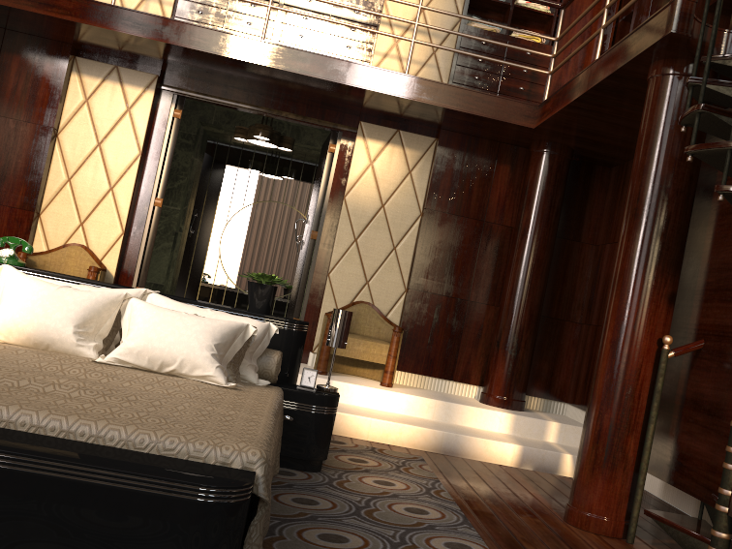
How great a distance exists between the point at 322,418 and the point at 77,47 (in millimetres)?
3779

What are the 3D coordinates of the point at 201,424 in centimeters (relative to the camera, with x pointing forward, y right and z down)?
(248, -47, 43)

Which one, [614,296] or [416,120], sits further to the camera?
[416,120]

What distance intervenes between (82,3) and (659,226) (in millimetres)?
3889

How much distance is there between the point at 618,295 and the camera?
392cm

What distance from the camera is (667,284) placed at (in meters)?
3.85

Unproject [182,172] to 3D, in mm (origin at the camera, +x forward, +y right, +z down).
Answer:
(7922, -1665, -926)

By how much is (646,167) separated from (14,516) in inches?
119

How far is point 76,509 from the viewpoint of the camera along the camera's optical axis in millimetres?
1977

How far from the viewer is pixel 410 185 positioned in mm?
6461

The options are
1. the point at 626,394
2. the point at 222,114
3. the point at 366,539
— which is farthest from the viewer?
the point at 222,114

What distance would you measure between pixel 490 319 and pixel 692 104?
9.23 feet

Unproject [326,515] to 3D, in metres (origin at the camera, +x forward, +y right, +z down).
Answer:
(3.22, -0.15, 0.90)

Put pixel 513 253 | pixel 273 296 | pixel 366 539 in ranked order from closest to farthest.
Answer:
pixel 366 539, pixel 273 296, pixel 513 253

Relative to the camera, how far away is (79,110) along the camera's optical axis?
629cm

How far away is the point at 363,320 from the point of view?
628cm

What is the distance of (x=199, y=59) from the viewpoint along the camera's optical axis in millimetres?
5862

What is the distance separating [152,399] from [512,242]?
13.0 ft

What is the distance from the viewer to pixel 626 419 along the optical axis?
12.5ft

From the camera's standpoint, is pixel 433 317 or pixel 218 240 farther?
pixel 218 240

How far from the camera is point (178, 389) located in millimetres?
3080

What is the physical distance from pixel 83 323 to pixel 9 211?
10.3ft

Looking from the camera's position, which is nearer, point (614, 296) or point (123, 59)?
point (614, 296)
